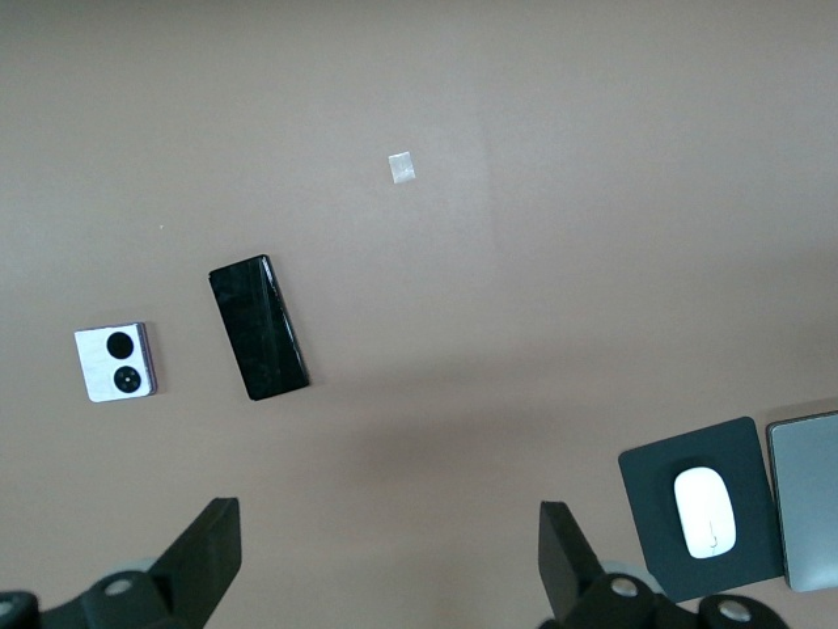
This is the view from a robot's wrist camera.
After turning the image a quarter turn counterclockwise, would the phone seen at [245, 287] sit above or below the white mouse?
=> below
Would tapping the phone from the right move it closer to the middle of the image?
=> no
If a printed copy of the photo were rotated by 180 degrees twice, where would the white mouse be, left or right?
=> right
